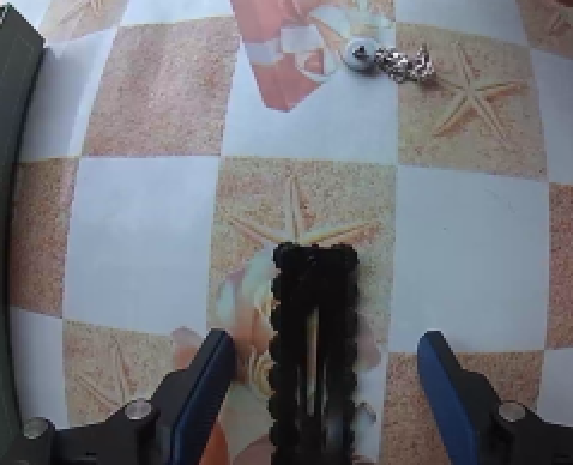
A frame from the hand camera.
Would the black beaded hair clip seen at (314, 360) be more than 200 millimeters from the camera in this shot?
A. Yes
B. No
B
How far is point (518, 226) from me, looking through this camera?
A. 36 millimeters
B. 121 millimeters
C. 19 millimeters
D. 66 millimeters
B
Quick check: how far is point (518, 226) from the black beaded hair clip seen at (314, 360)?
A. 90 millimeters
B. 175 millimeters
A
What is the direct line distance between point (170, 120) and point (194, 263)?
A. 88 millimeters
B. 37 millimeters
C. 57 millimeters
C
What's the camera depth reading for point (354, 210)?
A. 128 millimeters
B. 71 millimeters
A
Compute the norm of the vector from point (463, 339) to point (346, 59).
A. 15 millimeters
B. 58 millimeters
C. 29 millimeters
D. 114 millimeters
D
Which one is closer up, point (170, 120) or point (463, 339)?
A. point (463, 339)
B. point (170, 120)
A
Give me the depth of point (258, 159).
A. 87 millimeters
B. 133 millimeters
B
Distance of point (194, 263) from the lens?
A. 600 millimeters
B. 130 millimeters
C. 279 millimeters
B
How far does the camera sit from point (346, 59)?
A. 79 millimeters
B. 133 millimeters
B
